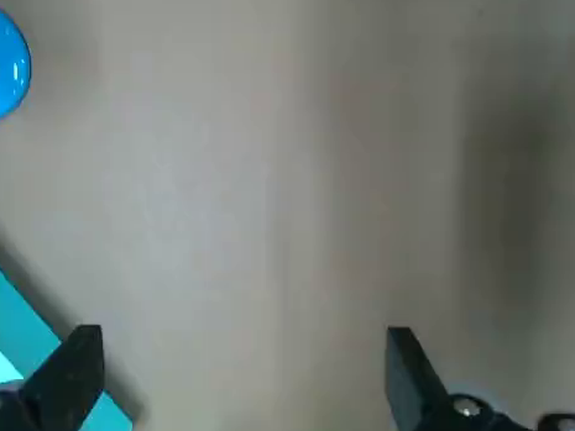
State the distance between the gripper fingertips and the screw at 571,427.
93 mm
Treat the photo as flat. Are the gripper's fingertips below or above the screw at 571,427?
above
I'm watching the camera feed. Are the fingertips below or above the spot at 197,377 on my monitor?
above
